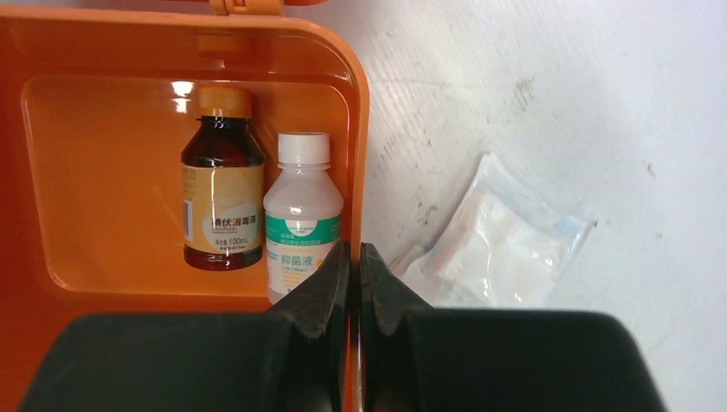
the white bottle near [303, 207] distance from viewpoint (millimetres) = 194
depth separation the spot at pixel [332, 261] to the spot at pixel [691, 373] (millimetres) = 163
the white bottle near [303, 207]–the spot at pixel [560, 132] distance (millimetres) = 170
